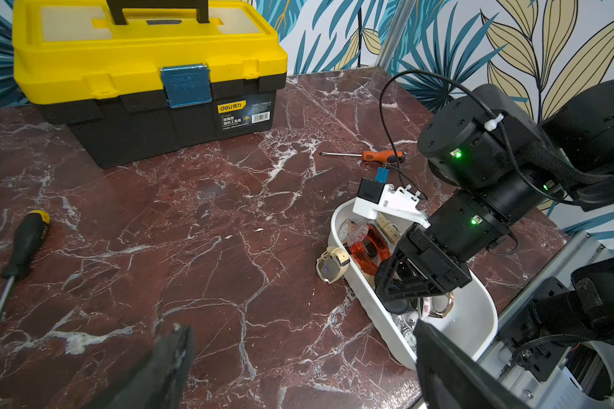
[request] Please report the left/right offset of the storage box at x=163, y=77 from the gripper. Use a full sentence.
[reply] Seen from the wrist camera, the storage box at x=163, y=77 is offset from the fingertips by 7.7in left.
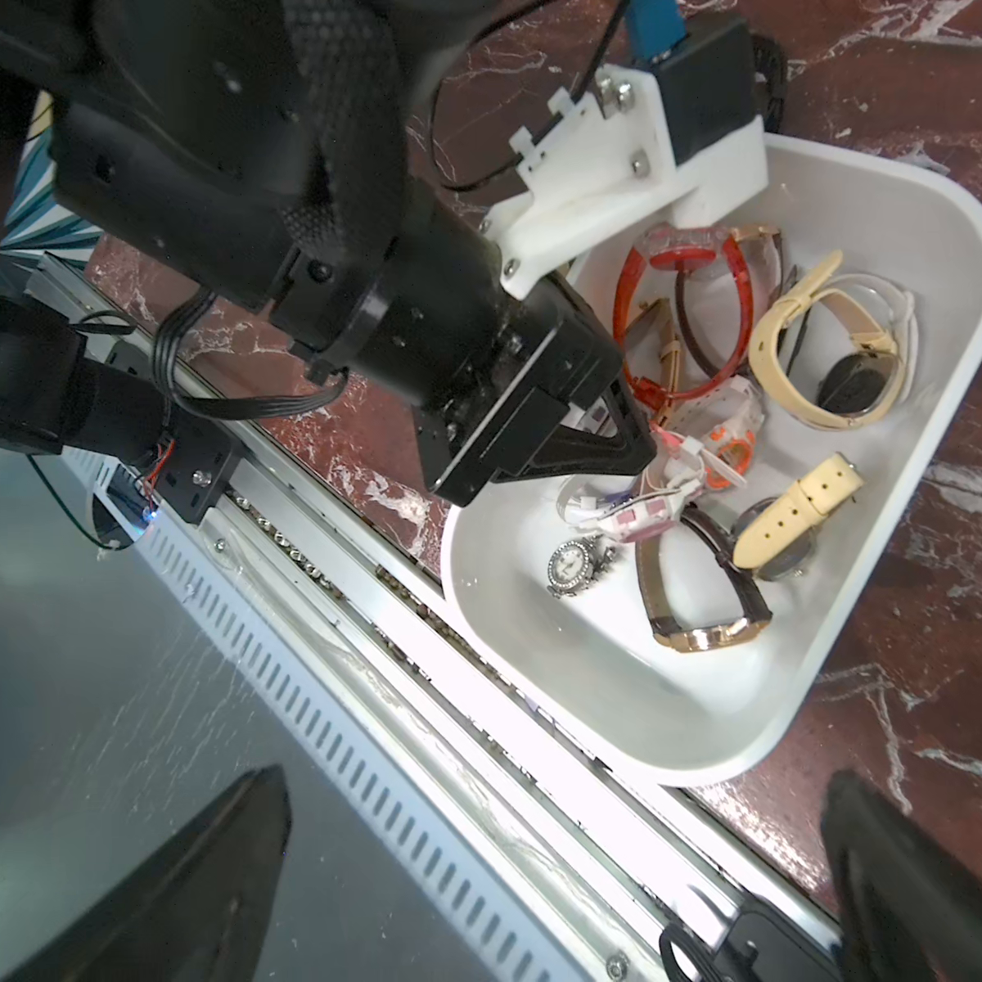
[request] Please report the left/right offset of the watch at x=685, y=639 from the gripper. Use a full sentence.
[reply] Seen from the wrist camera, the watch at x=685, y=639 is offset from the fingertips by 2.4in right.
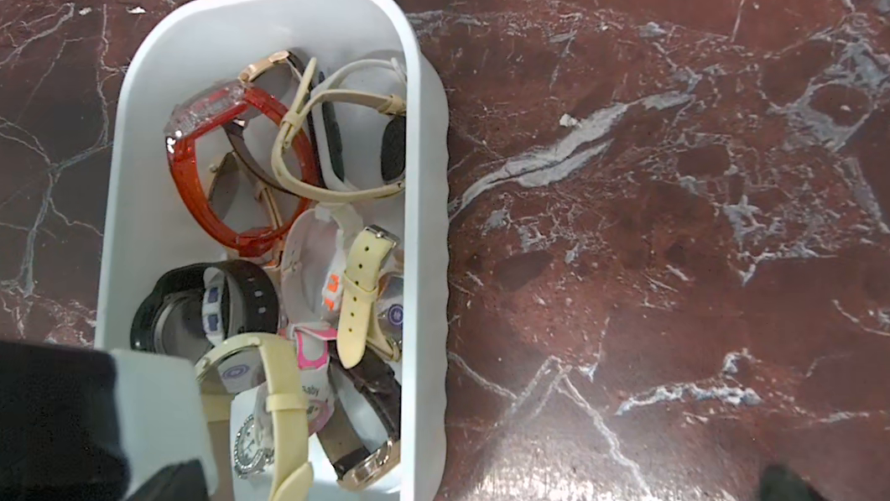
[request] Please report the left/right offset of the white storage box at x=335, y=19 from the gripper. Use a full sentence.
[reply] Seen from the wrist camera, the white storage box at x=335, y=19 is offset from the fingertips by 2.6in left.
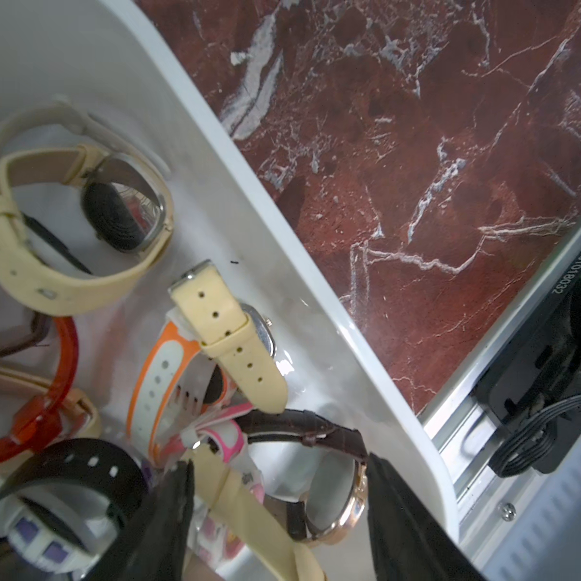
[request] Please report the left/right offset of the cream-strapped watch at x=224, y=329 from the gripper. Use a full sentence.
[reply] Seen from the wrist camera, the cream-strapped watch at x=224, y=329 is offset from the fingertips by 0.7in left.
